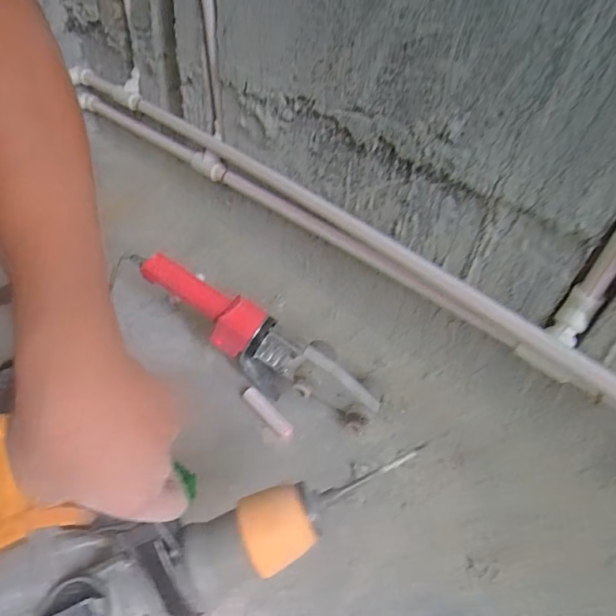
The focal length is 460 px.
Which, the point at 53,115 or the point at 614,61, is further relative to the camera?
the point at 614,61

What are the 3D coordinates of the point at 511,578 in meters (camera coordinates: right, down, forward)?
(0.211, 0.280, 0.479)

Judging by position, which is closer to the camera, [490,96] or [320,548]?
[490,96]

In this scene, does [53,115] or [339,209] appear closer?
[53,115]

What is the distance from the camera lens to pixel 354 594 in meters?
0.458

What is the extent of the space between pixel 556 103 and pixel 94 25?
813 millimetres

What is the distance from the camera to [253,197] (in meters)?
0.706

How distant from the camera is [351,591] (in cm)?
45.9

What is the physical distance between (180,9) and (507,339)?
0.628 m

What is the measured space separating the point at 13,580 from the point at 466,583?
16.21 inches

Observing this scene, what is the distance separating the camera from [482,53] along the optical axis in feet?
1.309

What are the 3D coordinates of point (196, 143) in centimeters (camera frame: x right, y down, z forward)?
(-17.9, -26.3, 73.9)

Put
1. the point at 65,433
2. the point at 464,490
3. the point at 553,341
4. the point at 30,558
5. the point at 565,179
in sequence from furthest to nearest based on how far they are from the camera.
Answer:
1. the point at 464,490
2. the point at 553,341
3. the point at 565,179
4. the point at 30,558
5. the point at 65,433

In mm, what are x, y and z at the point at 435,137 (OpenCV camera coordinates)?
(127, -170, 462)

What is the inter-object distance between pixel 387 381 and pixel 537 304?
9.23 inches

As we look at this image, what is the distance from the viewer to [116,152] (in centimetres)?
97.1

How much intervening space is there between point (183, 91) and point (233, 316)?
0.409 metres

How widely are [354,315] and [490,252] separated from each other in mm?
246

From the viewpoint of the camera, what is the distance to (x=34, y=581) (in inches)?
13.02

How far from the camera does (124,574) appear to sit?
0.327 m

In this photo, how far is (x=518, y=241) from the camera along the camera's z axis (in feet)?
1.508

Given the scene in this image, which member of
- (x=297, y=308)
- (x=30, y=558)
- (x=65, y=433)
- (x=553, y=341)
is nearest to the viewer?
(x=65, y=433)

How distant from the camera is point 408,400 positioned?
611mm
